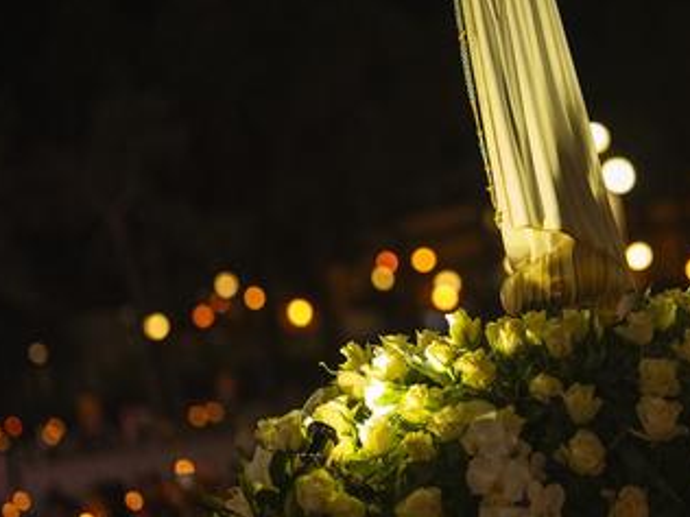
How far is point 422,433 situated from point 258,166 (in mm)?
57007

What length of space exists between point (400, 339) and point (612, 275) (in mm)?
1570

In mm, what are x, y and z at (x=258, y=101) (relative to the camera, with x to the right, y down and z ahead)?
(-2553, -4674, 61666)

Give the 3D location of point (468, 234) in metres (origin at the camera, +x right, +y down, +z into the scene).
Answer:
(4.12, -0.80, 68.94)

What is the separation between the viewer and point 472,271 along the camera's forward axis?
67076mm

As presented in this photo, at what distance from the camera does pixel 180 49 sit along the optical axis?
201 ft

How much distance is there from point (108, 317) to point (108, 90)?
8855 mm

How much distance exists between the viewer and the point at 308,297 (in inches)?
2458

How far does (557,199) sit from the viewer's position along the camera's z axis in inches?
287

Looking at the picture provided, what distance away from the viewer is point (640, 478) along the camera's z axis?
17.8ft

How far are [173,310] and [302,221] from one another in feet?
15.5

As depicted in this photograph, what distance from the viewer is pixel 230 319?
62939 mm

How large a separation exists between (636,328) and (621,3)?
66.7 m

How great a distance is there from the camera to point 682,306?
5840 millimetres

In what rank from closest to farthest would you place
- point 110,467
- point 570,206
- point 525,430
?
point 525,430, point 570,206, point 110,467

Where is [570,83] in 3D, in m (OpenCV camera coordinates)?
(0.82, -0.63, 7.45)

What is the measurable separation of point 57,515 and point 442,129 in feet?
144

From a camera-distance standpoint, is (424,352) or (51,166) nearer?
(424,352)

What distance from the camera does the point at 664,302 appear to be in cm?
581

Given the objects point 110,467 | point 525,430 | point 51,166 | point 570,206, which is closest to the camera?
point 525,430

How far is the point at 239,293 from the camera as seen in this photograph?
203 feet

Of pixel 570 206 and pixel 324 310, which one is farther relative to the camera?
pixel 324 310
